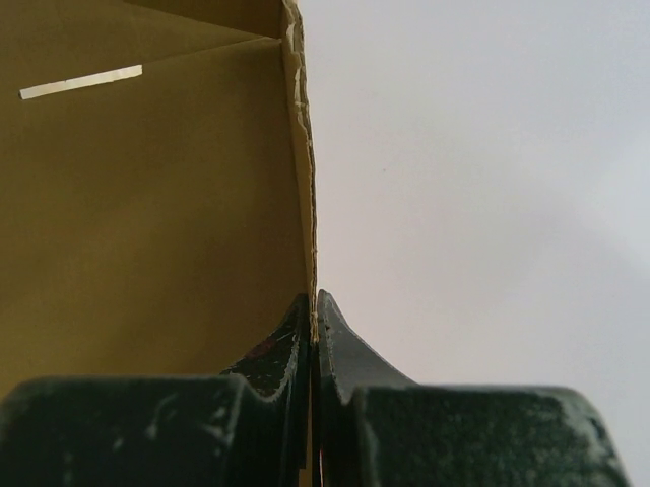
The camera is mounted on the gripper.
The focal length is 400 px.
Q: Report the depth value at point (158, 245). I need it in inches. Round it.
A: 7 inches
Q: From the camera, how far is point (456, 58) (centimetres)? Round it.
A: 41 centimetres
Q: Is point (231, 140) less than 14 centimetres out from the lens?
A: No
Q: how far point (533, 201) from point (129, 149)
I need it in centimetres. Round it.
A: 42 centimetres
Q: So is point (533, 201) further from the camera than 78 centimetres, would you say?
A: No
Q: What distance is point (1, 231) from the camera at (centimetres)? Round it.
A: 16 centimetres
